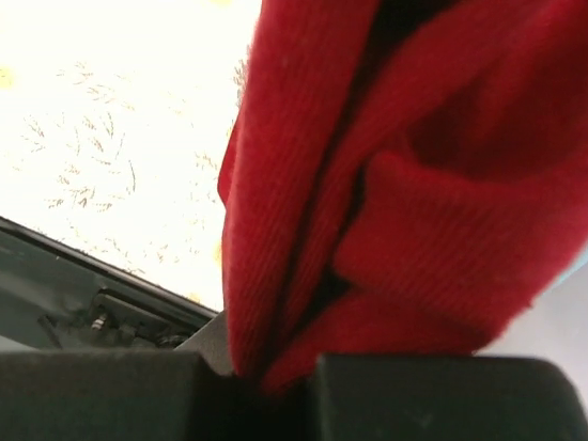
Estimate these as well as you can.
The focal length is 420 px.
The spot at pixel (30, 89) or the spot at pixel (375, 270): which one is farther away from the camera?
spot at pixel (30, 89)
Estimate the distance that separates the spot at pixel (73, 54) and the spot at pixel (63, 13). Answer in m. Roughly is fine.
0.03
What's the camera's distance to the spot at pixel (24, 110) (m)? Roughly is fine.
0.31
